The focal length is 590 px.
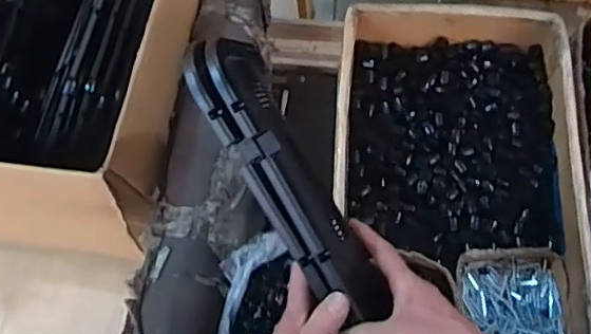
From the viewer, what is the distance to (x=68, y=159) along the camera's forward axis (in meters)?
0.838

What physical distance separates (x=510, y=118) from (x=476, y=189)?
128 millimetres

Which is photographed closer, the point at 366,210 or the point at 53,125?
the point at 53,125

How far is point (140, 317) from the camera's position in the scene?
78.9 cm

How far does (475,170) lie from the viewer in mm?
929

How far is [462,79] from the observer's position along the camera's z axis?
37.82 inches

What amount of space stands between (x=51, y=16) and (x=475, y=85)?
702mm

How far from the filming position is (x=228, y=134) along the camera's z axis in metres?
0.564

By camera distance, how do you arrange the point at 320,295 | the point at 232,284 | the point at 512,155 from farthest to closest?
the point at 512,155, the point at 232,284, the point at 320,295

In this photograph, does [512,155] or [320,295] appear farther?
[512,155]

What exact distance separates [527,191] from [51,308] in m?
0.761

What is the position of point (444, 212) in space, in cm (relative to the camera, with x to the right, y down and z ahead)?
(23.9, 7.2, 93.3)

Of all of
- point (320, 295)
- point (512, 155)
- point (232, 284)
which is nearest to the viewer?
point (320, 295)

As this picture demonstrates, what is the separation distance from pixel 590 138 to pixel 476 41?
24.3 centimetres

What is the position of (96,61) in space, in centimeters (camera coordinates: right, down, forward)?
(-28.3, -15.3, 87.7)

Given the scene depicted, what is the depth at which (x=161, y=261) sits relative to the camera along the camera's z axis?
79.7 cm

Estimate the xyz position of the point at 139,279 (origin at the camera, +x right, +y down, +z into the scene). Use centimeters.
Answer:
(-19.4, 14.0, 79.4)

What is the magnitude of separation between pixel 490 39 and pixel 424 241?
353mm

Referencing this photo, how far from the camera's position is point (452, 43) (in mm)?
971

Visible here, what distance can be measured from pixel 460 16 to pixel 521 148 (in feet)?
0.777

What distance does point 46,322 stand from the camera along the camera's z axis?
3.228ft

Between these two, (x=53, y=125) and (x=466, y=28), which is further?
(x=466, y=28)

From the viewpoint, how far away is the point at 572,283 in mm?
810
